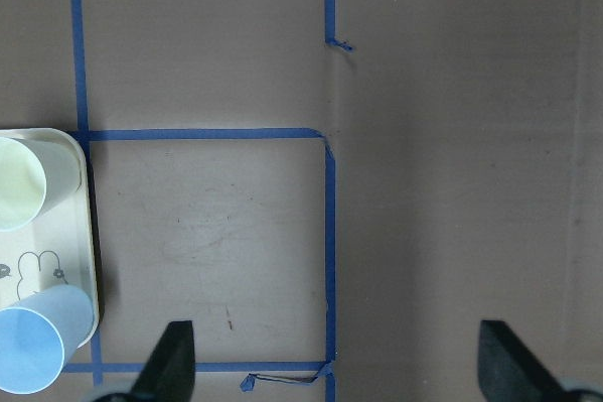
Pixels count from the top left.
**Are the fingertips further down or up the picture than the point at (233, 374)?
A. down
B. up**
B

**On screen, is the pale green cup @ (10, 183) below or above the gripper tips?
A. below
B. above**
B

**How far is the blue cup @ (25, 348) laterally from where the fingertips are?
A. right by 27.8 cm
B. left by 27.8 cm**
B

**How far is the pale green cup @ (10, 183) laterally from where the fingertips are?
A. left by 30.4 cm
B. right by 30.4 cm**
A

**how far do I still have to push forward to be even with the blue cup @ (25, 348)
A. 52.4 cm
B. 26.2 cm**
B

